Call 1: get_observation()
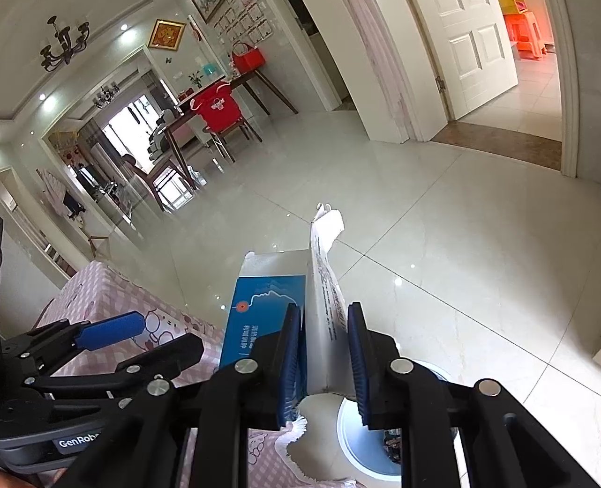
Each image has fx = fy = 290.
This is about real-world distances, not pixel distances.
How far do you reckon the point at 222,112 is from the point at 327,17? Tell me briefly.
Looks like 158.2cm.
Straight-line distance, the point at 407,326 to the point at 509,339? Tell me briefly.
Somewhere around 31.7cm.
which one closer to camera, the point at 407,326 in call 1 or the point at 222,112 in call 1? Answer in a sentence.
The point at 407,326 in call 1 sits closer.
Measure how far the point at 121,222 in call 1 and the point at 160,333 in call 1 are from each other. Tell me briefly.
Just about 444.4cm.
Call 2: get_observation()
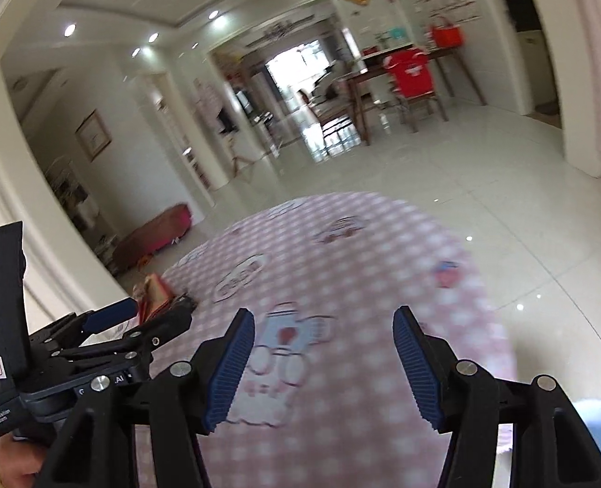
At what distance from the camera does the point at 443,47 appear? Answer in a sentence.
It's roughly 215.8cm from the lens.
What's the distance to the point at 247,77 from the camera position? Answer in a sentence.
The depth is 431.9cm.
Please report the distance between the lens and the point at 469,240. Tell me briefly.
111.9cm, roughly.
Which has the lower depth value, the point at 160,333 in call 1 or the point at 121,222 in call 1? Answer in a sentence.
The point at 160,333 in call 1 is closest.
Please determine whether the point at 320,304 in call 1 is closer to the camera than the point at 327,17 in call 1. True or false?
True.
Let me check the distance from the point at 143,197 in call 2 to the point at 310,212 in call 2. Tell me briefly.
About 316.8cm, straight-line.
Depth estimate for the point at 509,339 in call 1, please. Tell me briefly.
60.5cm, roughly.
